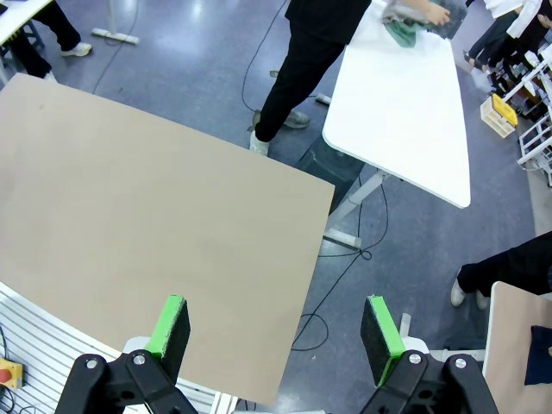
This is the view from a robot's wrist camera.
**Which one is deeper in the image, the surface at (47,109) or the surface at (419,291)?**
The surface at (419,291)

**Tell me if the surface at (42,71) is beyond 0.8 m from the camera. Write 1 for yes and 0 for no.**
1

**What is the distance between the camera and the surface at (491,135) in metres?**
About 2.63 m

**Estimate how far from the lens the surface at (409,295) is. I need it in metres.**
About 1.76 m

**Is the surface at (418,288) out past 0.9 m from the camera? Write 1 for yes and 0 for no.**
1

